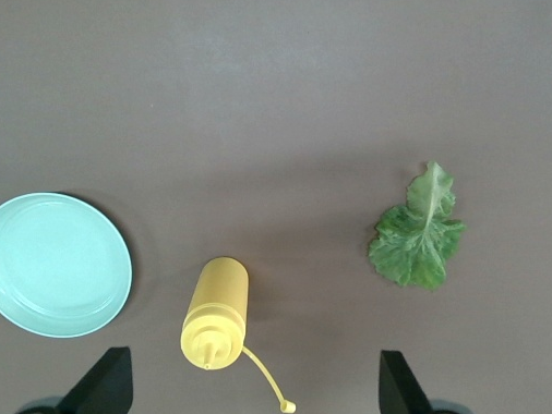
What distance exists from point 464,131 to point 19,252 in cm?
59.8

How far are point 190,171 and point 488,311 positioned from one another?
457mm

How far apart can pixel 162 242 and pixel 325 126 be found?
0.26 m

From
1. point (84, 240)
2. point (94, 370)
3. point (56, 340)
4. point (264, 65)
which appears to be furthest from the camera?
point (56, 340)

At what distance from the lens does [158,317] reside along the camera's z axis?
59.1 cm

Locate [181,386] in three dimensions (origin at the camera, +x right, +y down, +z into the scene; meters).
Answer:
(-0.137, 0.262, 0.616)

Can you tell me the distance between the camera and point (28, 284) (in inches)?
22.42

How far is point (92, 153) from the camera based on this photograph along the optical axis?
21.13 inches

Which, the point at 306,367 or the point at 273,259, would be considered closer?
the point at 273,259

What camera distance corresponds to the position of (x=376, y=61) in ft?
1.67

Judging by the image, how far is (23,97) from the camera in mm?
521

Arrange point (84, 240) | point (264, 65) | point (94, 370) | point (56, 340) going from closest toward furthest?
point (94, 370)
point (264, 65)
point (84, 240)
point (56, 340)

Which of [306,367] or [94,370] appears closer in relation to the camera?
[94,370]

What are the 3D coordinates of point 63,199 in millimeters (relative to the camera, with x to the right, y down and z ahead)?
(-265, -9, 531)

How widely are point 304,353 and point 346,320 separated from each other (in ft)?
0.25

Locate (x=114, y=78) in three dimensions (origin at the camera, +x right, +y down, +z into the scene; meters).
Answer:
(-0.196, -0.156, 0.516)

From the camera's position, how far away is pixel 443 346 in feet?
1.98

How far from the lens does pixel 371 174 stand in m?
0.54

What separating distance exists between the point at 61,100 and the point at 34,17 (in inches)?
3.82

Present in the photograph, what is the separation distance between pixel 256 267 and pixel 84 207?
0.764 ft

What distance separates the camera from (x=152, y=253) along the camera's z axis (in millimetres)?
568

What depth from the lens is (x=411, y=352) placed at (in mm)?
604

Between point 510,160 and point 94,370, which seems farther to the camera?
point 510,160
